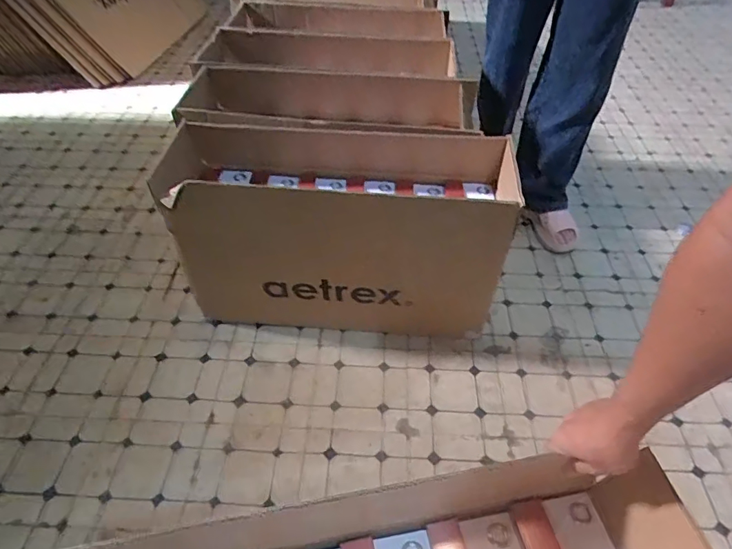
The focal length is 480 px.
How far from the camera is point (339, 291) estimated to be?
101.4cm

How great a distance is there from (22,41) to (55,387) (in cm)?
172.7

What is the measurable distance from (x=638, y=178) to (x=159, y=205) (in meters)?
1.430

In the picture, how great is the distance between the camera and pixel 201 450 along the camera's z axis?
0.932 m

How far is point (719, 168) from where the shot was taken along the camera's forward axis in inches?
60.54

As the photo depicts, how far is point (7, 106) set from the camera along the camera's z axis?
219.4 centimetres

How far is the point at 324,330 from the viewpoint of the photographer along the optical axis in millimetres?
1130

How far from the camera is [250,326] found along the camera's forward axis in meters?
1.125

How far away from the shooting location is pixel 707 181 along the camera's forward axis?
1505mm

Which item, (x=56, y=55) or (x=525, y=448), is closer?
(x=525, y=448)

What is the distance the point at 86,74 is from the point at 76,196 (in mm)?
847

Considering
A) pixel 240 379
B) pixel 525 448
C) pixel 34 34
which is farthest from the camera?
pixel 34 34

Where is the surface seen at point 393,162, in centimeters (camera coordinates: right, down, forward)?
(5.8, -24.0, 102.1)

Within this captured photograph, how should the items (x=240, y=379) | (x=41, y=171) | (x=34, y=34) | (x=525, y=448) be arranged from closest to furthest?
1. (x=525, y=448)
2. (x=240, y=379)
3. (x=41, y=171)
4. (x=34, y=34)

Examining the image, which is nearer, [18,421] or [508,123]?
[18,421]

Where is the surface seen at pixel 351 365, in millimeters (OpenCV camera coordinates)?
(-32, 204, 1070)

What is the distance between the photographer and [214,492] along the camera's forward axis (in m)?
0.882

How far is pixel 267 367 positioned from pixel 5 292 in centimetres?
74.4

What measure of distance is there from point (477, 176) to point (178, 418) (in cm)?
81.0

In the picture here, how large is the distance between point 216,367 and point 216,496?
0.278m

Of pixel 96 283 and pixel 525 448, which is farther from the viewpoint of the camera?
pixel 96 283

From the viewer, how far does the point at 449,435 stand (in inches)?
37.77

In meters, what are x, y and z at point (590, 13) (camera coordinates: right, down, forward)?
(0.475, -0.553, 1.010)
